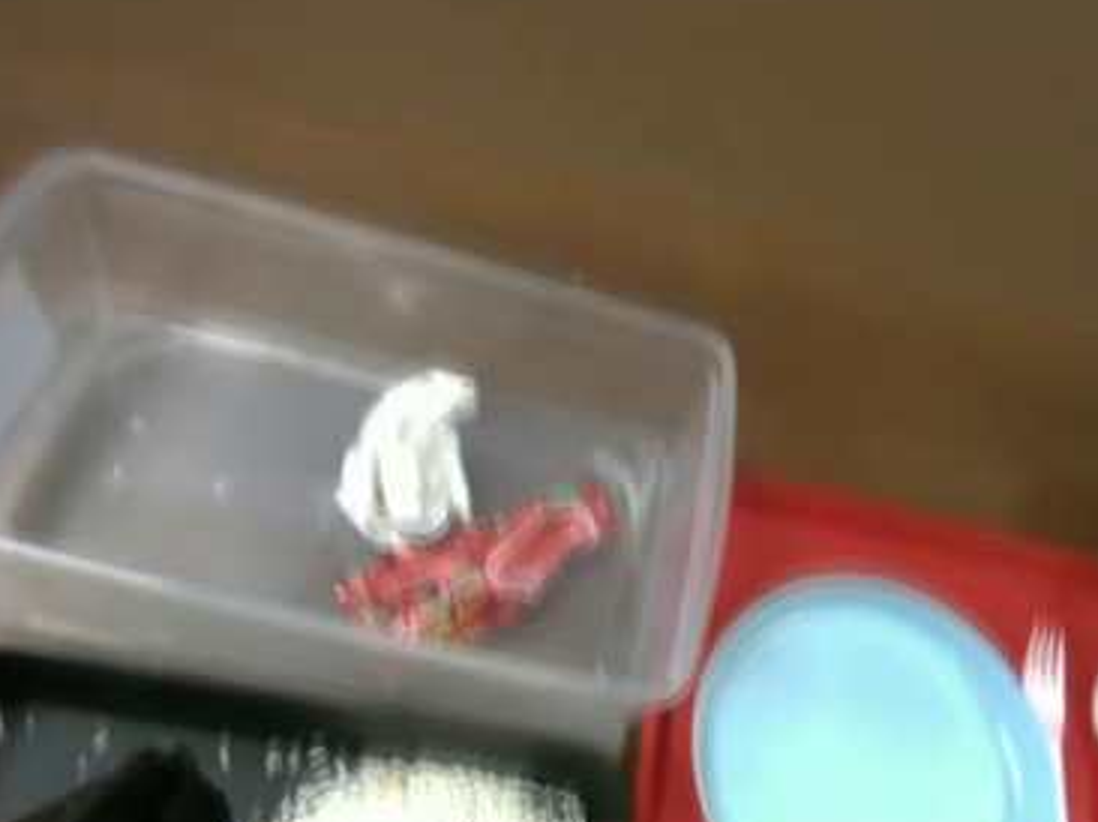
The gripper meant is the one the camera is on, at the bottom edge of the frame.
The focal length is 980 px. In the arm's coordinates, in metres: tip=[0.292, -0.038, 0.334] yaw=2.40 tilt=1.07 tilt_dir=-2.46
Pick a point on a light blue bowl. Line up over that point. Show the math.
Light blue bowl: pixel (874, 751)
Spot straight below the gripper: below the image
Error right in the image ≈ 0.186 m
Error up in the image ≈ 0.121 m
Image right, in the arm's axes = (cos(yaw), sin(yaw)) = (cos(2.40), sin(2.40)) = (-0.737, 0.675)
Image up, in the arm's axes = (-sin(yaw), cos(yaw)) = (-0.675, -0.737)
Move = error right * image right + error up * image up = 0.186 * (-0.737, 0.675) + 0.121 * (-0.675, -0.737) = (-0.219, 0.036) m
Target = tip + move = (0.292, -0.038) + (-0.219, 0.036) = (0.073, -0.002) m
Distance to move = sqrt((-0.219)^2 + 0.036^2) = 0.222 m
Lined up to begin with (within 0.02 m)? 0.222 >= 0.02, so no
